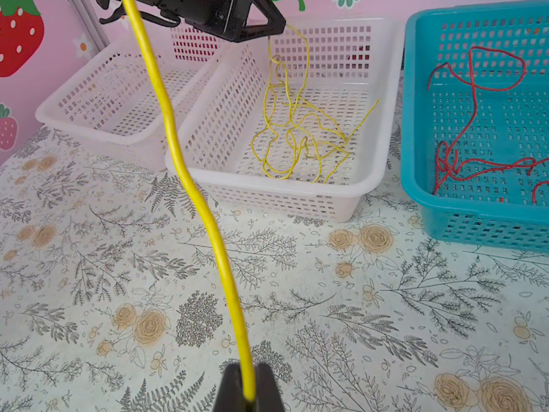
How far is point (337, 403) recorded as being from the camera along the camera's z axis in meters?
0.345

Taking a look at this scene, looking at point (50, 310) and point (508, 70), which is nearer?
point (50, 310)

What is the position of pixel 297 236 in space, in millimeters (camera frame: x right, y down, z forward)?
(27, 35, 459)

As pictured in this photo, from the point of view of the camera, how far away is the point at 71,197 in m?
0.579

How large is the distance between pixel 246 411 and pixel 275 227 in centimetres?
39.3

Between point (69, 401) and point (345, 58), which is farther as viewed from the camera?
point (345, 58)

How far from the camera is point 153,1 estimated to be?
306 mm

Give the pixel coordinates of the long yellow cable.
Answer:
[173,133]

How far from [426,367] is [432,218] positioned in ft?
0.437

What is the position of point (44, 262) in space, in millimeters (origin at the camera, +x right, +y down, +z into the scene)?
(-342, 77, 504)

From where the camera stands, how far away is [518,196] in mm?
436

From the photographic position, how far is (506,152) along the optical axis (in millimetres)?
477

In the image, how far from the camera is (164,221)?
1.682 feet

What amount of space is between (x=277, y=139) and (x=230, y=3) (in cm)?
25.4

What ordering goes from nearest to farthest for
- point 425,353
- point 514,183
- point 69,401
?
point 425,353 < point 69,401 < point 514,183

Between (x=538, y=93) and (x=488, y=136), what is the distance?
116 mm

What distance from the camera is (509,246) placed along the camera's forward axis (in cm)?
39.5

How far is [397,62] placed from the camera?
460 mm
